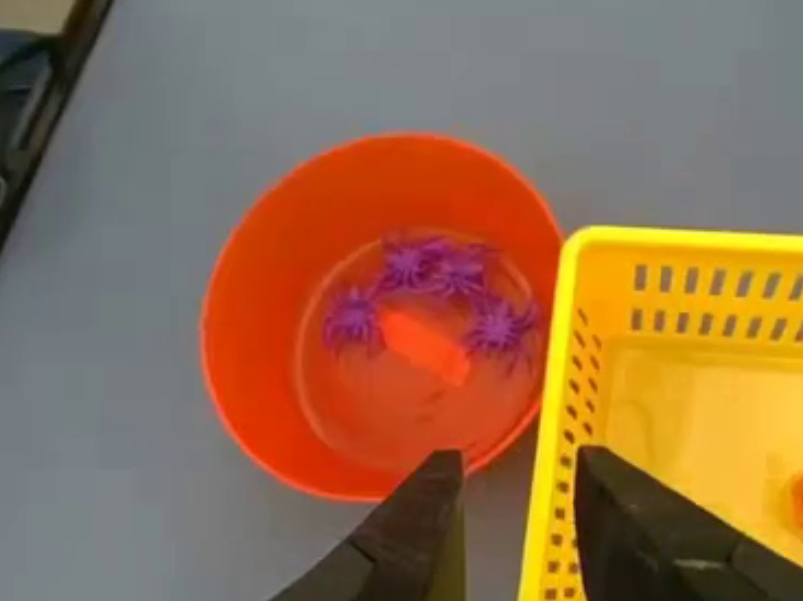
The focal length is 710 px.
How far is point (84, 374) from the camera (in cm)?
28.6
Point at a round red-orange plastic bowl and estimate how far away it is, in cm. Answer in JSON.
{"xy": [394, 180], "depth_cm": 23.9}
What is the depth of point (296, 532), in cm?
24.7
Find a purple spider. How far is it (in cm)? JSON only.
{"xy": [351, 320], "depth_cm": 25.6}
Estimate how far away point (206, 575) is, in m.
0.250
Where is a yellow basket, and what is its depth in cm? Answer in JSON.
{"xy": [764, 355], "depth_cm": 22.3}
